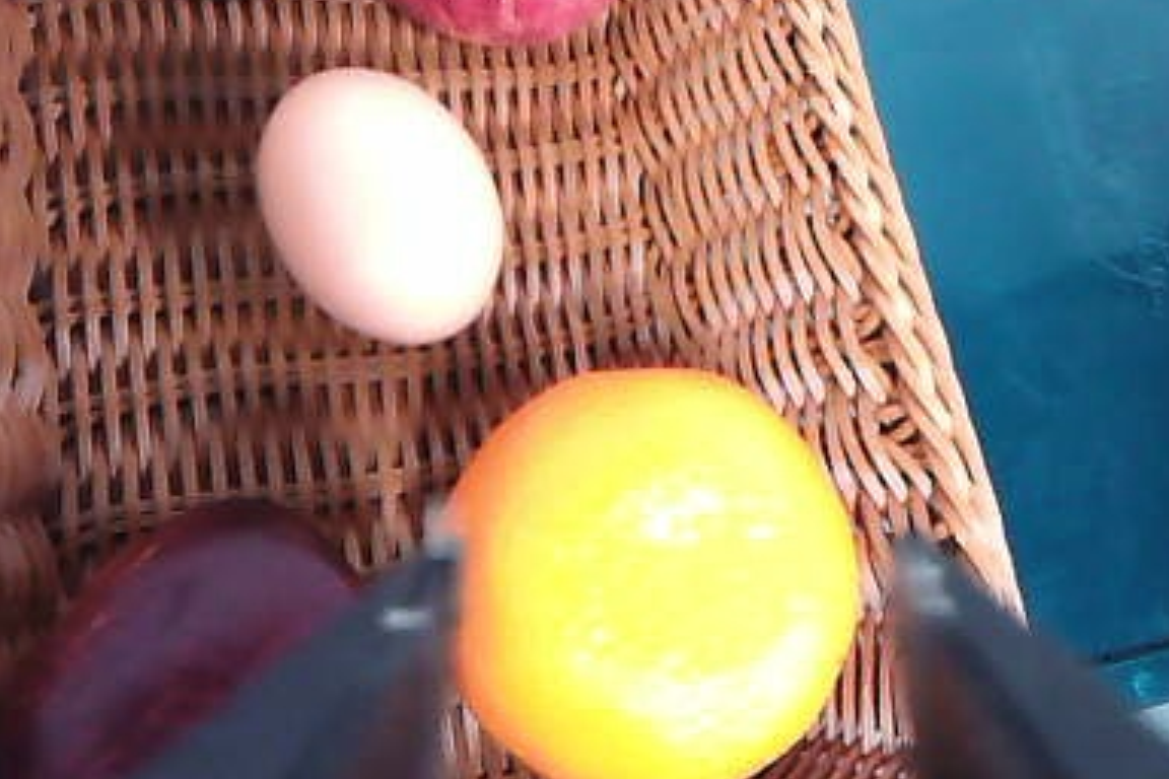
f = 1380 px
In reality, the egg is 0.043 meters wide.
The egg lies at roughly 0.260 meters from the camera.
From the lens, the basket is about 0.270 meters away.
